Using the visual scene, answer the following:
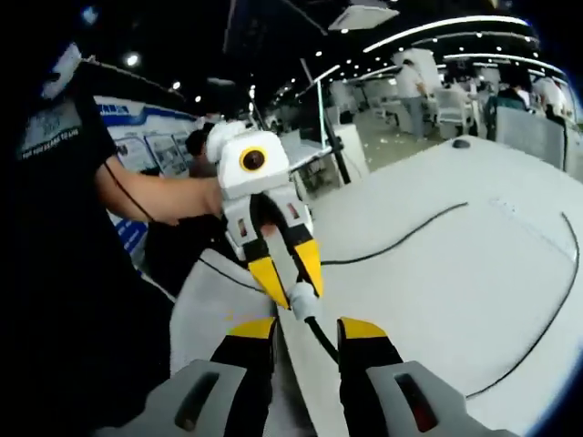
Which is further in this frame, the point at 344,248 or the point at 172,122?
the point at 172,122

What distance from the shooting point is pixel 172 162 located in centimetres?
216.3

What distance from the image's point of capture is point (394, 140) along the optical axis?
3.054 m

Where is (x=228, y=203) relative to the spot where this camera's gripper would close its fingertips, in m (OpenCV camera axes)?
(-0.080, -0.086, 0.068)

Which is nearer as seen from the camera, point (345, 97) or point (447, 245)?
point (447, 245)

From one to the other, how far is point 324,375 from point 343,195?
1.735 feet

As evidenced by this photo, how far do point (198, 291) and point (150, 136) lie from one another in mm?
2558

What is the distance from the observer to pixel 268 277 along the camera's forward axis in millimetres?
157

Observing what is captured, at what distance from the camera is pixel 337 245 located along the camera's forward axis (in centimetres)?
44.4

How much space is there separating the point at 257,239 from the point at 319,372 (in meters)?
0.221

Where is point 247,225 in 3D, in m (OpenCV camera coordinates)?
(-0.051, -0.001, 0.180)

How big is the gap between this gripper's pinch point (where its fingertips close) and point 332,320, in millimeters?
201

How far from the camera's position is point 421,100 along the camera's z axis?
2.231 meters

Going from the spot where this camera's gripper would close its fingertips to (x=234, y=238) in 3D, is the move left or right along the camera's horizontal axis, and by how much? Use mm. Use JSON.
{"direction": "left", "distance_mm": 65}

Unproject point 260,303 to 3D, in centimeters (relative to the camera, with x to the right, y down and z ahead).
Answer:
(-8.3, 16.3, 37.8)

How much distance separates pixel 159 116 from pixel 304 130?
8.556 feet

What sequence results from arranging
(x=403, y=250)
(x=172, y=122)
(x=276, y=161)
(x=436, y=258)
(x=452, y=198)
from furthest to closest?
(x=172, y=122) > (x=452, y=198) > (x=403, y=250) > (x=436, y=258) > (x=276, y=161)

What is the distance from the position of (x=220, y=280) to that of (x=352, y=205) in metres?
0.412

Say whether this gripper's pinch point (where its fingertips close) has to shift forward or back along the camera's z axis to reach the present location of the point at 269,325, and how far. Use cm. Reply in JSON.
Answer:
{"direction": "back", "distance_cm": 3.4}

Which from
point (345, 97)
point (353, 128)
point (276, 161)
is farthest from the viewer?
point (345, 97)

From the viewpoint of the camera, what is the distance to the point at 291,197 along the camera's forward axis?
7.98 inches

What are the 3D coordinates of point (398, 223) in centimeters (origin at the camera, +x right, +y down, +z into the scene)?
(23.1, -0.6, 41.3)

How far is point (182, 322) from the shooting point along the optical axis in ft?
0.751

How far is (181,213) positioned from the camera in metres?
0.286

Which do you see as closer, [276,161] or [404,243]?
[276,161]

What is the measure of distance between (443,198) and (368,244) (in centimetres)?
25.5

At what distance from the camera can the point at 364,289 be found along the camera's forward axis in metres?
0.316
